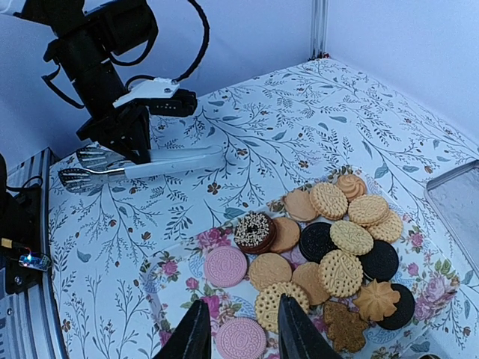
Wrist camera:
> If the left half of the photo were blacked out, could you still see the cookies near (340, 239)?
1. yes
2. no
1
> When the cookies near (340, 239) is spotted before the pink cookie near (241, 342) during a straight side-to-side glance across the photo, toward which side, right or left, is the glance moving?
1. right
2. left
2
